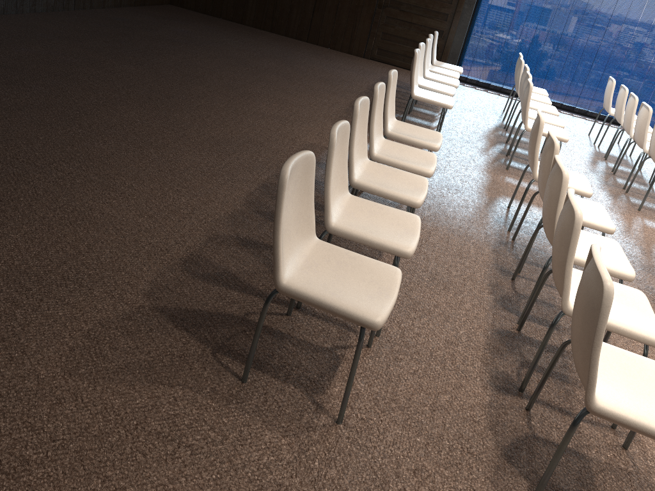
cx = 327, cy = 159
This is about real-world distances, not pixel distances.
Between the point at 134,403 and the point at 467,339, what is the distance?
5.37 ft

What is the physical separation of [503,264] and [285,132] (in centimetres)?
236

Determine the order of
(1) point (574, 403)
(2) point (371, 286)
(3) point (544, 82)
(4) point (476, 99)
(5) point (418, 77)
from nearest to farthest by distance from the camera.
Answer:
(2) point (371, 286) < (1) point (574, 403) < (5) point (418, 77) < (4) point (476, 99) < (3) point (544, 82)

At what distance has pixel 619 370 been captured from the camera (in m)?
2.12

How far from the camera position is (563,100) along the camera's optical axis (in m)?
9.46

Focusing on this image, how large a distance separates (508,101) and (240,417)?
808cm

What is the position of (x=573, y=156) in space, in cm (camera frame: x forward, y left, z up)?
(682, -299, 3)

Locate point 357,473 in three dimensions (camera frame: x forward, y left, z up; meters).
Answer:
(1.98, -0.11, -1.11)

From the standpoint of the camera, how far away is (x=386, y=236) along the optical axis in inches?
106

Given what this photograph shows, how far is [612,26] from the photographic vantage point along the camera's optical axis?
892 centimetres

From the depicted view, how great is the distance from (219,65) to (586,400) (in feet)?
19.6

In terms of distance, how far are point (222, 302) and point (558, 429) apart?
62.8 inches

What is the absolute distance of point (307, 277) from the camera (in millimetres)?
2220

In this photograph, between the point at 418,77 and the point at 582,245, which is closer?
the point at 582,245

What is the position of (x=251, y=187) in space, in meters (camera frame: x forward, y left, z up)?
(3.96, 0.54, -0.20)

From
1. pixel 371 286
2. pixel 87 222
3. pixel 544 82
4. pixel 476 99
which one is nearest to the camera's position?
pixel 371 286

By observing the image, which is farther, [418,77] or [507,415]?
[418,77]

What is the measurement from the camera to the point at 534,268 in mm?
3782

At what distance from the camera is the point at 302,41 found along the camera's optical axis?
10.1m

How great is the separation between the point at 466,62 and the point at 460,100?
1543 mm

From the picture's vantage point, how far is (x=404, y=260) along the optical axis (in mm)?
3479

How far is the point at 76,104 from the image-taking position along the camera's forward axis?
4691mm

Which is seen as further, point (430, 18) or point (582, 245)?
point (430, 18)
